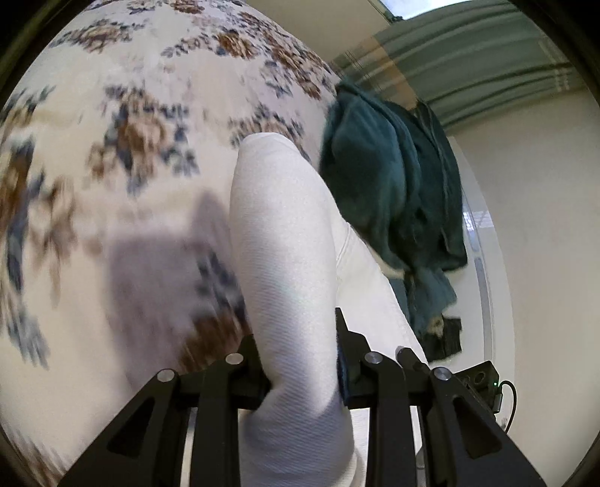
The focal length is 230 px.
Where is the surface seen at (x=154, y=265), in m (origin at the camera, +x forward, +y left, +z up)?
(0.238, 0.183, -0.017)

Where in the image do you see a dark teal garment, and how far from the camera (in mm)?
[397, 180], 554 mm

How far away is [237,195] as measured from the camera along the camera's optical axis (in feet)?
0.398

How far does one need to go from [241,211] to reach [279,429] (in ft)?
0.331

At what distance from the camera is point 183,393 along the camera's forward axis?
62mm

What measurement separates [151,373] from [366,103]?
88.7cm

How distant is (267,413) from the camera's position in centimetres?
6.5

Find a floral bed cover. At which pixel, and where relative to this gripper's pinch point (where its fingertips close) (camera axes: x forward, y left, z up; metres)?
(150, 112), offset (0.122, 0.245, 0.260)

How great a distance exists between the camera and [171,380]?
0.061 metres

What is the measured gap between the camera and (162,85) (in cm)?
27.0

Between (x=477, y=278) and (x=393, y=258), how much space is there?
641 mm

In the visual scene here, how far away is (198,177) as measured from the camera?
0.310 m

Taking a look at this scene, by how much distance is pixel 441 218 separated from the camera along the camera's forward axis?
0.648m

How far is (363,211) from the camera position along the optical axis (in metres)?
0.570

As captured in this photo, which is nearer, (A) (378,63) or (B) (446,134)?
(A) (378,63)

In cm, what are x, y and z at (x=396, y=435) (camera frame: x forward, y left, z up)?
(4.2, -2.4, -4.8)

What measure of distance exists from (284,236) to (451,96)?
1.646 m

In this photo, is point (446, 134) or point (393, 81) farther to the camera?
point (446, 134)

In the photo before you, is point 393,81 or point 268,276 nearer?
point 268,276
